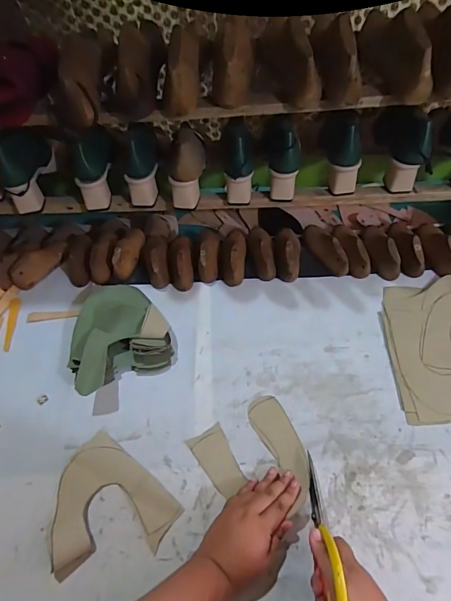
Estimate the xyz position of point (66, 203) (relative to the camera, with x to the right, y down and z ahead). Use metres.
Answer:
(-0.330, -0.201, 0.791)

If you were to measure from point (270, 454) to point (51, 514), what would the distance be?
0.33 m

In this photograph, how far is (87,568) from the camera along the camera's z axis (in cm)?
51.2

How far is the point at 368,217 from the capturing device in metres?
1.02

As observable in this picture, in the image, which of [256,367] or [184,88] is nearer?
[184,88]

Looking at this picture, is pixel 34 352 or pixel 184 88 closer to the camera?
pixel 184 88

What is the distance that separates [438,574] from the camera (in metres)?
0.48

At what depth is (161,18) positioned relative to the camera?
77.8 cm

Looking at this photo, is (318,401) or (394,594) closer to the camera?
(394,594)

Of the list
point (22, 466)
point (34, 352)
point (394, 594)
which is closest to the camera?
point (394, 594)

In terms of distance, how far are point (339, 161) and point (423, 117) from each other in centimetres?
14.9

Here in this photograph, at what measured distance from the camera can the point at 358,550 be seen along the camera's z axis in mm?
501

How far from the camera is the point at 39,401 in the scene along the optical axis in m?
0.65

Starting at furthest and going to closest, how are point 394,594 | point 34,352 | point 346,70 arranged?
point 34,352, point 346,70, point 394,594

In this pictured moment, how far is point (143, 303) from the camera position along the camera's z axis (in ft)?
2.29

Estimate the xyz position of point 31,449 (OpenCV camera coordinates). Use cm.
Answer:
(-31.0, 23.8, 60.8)

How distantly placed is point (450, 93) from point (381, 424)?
19.51 inches

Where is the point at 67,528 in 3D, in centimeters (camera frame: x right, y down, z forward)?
(-21.8, 31.4, 52.6)

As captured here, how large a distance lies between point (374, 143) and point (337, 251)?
254 millimetres

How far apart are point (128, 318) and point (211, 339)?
6.12 inches

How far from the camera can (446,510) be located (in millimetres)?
521

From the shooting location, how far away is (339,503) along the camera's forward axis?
1.753 ft

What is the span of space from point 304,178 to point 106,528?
1.01m
